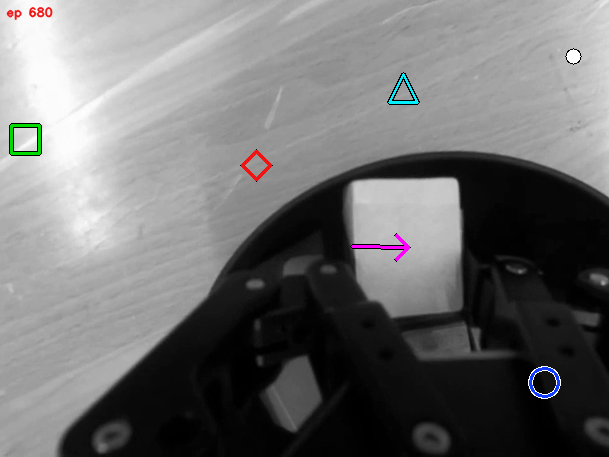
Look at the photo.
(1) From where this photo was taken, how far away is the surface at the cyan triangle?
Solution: 194 mm
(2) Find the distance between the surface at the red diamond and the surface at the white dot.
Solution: 139 mm
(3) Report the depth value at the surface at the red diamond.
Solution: 209 mm
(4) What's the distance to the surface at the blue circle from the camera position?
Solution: 75 mm
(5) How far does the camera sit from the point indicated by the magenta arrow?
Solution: 146 mm
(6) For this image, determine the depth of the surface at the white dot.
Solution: 185 mm
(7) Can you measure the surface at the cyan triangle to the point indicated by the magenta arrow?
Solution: 82 mm
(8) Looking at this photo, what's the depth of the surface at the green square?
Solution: 216 mm
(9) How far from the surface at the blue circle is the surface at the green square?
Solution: 227 mm
